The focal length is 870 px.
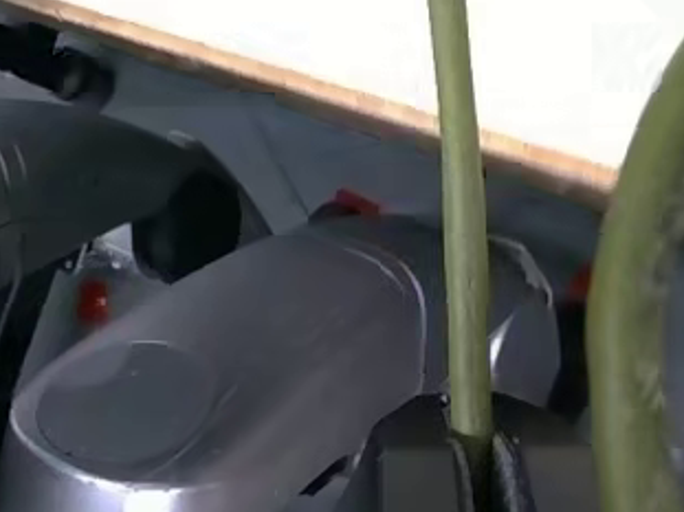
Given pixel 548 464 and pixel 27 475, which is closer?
pixel 548 464

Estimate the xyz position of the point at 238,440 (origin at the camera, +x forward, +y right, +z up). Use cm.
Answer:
(26.3, -3.2, -5.7)

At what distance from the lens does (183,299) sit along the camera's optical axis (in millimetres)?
301

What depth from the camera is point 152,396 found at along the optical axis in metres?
0.268

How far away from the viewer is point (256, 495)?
262 millimetres

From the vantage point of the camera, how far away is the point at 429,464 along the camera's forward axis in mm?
75

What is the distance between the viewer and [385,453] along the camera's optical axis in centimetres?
7.6

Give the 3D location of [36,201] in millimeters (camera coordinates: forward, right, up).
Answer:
(483, -166, 29)

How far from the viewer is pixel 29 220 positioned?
480mm

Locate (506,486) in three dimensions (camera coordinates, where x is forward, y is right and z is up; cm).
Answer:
(7.3, 1.4, -2.0)

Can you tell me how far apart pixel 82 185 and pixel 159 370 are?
0.865 feet

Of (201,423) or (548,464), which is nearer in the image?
(548,464)

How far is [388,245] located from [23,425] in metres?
0.159

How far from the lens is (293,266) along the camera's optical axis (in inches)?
12.68

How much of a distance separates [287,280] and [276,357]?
3.7cm

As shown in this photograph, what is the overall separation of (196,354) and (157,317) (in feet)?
0.073

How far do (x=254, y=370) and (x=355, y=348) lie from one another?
4.3 cm

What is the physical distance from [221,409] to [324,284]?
0.230ft

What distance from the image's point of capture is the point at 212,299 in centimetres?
30.1

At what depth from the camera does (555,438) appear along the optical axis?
0.077 meters
